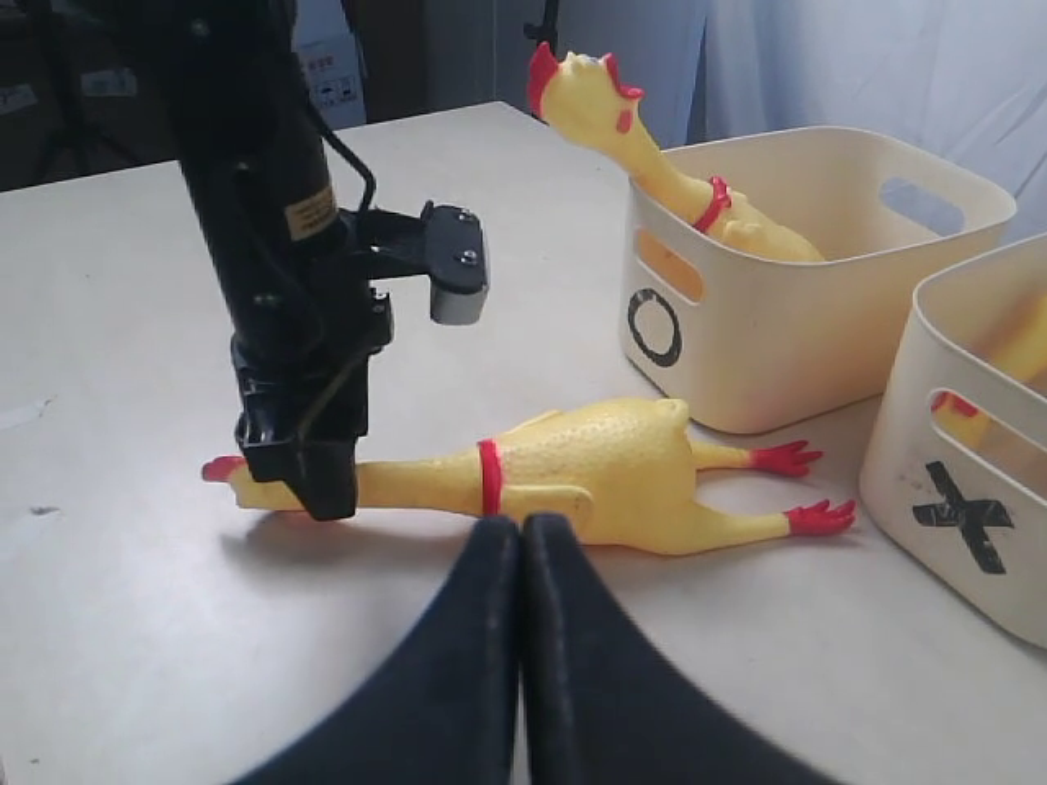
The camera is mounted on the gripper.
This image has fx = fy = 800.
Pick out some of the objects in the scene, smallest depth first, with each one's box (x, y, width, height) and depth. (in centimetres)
- beige plastic bin: [859, 236, 188, 410]; 42.1 cm
- beige plastic bin: [620, 128, 396, 305]; 49.5 cm

